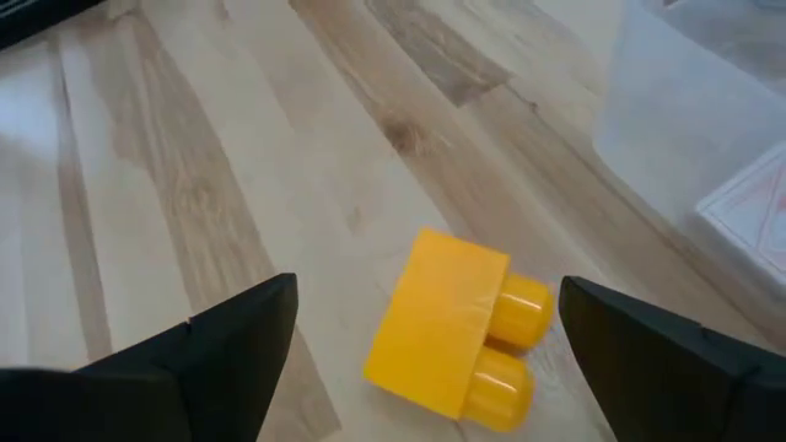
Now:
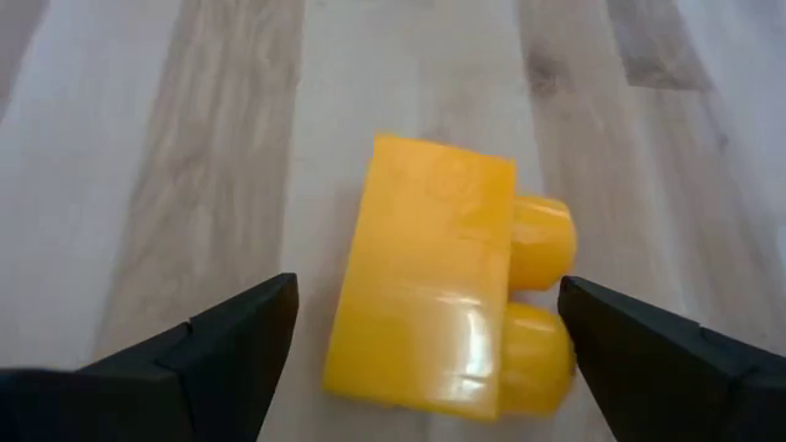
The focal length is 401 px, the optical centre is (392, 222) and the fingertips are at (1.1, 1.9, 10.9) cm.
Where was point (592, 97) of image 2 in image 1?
[438, 130]
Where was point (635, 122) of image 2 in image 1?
[472, 129]
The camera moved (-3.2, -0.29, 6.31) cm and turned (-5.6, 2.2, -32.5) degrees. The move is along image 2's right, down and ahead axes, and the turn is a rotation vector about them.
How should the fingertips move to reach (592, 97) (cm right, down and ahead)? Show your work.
Same point in image 1: (438, 130)
Lens distortion: small
With the camera's turn undone = (438, 130) rotated by (5.6, -2.2, 32.5) degrees = (478, 126)
Disparity in x = 478 - 592 = -114 px
Pixels from centre = 478 - 392 = 86 px
Depth = (focal length * move right - pixels from centre * move ahead) / disparity = (401 * (-3.2) - 86 * 6.31) / (-114) = (-1283.2 - 542.66) / (-114) = -1825.86 / (-114) = 16.0 cm
Right of the camera = (x - centre x) * depth / focal length = (592 - 392) * 16.0 / 401 = 8.0 cm
Down from the camera = (y - centre y) * depth / focal length = (97 - 222) * 16.0 / 401 = -5.0 cm
From the fingertips = (right, down, depth) - fingertips = (8.0, -5.0, 16.0) - (1.1, 1.9, 10.9) = (6.9, -6.9, 5.1) cm
If I closed now, would that point be between the fingertips? no
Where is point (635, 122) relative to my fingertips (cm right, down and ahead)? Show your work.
Same point in image 1: (472, 129)
Lens distortion: small
With the camera's turn undone = (472, 129) rotated by (5.6, -2.2, 32.5) degrees = (507, 145)
Disparity in x = 507 - 635 = -128 px
Pixels from centre = 507 - 392 = 115 px
Depth = (focal length * move right - pixels from centre * move ahead) / disparity = (401 * (-3.2) - 115 * 6.31) / (-128) = (-1283.2 - 725.65) / (-128) = -2008.85 / (-128) = 15.7 cm
Right of the camera = (x - centre x) * depth / focal length = (635 - 392) * 15.7 / 401 = 9.5 cm
Down from the camera = (y - centre y) * depth / focal length = (122 - 222) * 15.7 / 401 = -3.9 cm
From the fingertips = (right, down, depth) - fingertips = (9.5, -3.9, 15.7) - (1.1, 1.9, 10.9) = (8.4, -5.8, 4.8) cm
If I closed now, would that point be between the fingertips? no
